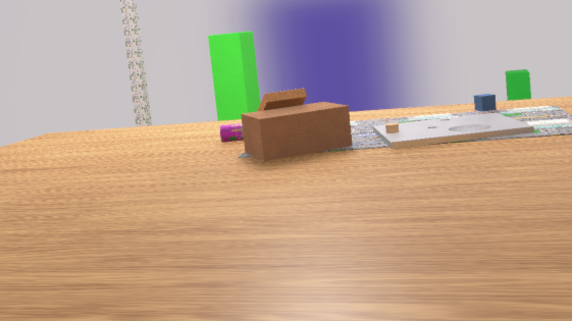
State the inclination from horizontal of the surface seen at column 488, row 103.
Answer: ~90°
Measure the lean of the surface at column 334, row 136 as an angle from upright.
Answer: ~0°
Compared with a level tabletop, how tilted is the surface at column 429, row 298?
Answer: ~0°
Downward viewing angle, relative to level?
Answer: ~11°
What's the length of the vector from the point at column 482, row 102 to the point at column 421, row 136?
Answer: ~0.250 m
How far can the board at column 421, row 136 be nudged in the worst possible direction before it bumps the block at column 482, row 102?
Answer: ~0.077 m
